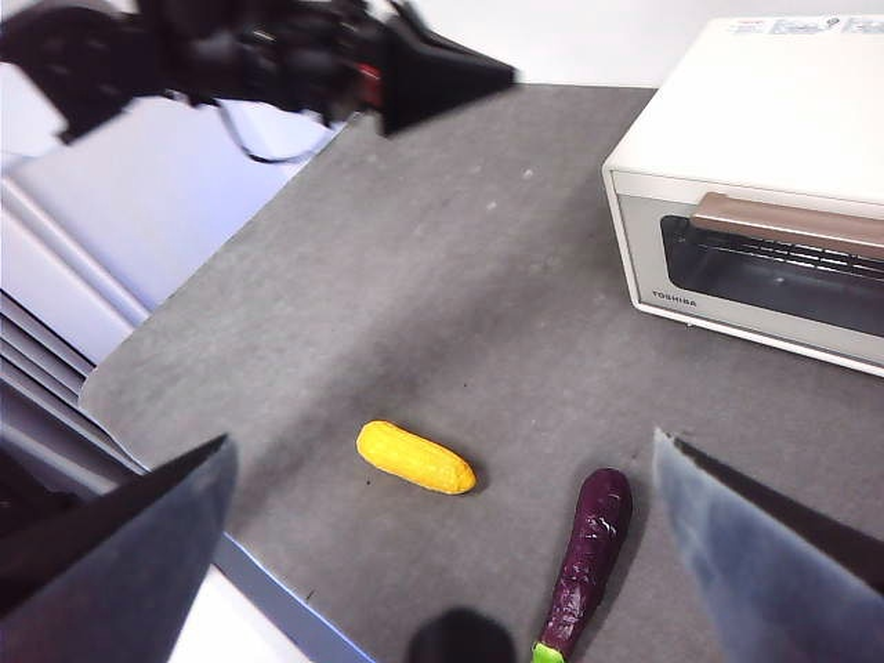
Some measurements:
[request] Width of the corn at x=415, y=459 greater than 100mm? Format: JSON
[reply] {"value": false}
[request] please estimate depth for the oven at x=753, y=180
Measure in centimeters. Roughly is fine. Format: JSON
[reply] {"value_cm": 42}
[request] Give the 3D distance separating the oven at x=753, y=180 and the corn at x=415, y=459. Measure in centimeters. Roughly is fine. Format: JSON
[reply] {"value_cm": 36}
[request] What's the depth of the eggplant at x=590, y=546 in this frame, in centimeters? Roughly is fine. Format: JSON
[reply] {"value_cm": 47}
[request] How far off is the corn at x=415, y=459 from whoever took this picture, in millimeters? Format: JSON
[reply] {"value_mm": 572}
